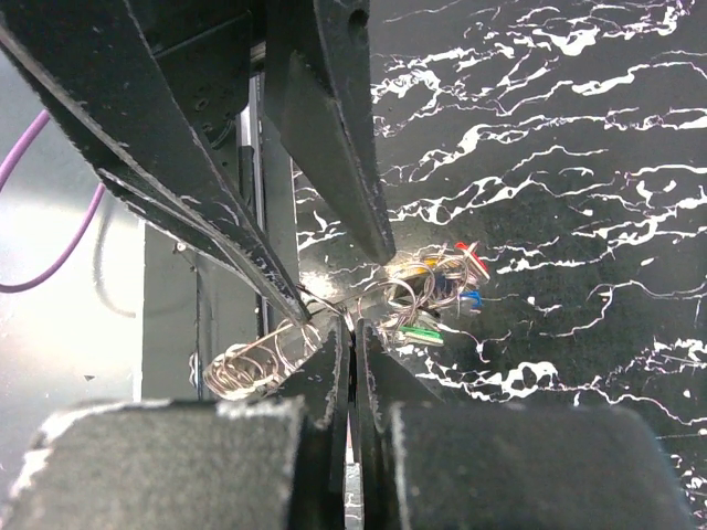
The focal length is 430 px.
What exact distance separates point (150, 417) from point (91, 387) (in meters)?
0.465

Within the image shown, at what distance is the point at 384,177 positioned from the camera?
41.0 centimetres

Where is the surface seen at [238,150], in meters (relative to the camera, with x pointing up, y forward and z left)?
(0.123, 0.445, 0.124)

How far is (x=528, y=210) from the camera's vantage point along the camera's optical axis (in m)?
0.373

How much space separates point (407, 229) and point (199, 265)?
0.204m

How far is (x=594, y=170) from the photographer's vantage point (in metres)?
0.370

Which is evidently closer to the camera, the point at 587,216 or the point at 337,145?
the point at 337,145

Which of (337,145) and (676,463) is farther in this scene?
(337,145)

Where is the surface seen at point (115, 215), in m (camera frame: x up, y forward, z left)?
(0.058, 0.465, 0.262)

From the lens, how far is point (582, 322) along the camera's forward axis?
0.341 metres

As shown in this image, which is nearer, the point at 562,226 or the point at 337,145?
the point at 337,145

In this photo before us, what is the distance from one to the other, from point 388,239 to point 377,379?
0.229 feet

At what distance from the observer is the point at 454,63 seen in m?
0.426

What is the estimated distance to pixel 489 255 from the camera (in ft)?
1.215

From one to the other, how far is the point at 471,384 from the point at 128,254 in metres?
0.361

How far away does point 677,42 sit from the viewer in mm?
384

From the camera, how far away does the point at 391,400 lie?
0.080 metres
